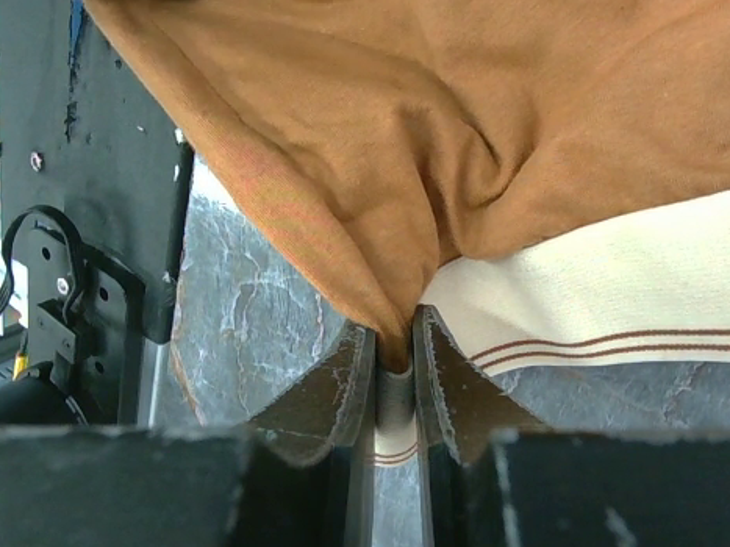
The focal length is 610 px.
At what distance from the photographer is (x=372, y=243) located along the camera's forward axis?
137 mm

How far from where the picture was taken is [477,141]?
0.14 m

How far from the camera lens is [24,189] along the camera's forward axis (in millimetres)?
286

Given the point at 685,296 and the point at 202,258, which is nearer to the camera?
the point at 685,296

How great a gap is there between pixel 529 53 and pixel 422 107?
0.091 feet

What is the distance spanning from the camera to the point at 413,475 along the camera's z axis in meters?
0.21

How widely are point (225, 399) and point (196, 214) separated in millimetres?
77

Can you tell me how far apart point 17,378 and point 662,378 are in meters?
0.29

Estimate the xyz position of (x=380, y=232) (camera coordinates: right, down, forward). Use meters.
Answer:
(0.004, -0.009, 0.138)

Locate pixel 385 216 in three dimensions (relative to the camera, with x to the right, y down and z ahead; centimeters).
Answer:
(0.5, -1.3, 13.9)

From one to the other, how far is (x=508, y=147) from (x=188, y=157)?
0.429ft

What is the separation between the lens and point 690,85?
113 mm

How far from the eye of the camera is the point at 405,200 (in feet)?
0.46

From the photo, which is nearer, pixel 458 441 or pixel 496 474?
pixel 496 474

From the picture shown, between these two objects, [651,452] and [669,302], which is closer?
[651,452]

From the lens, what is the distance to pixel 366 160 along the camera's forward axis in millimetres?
140

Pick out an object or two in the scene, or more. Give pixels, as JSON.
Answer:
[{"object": "band", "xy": [690, 278]}]

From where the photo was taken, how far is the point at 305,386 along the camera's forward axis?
0.10 metres
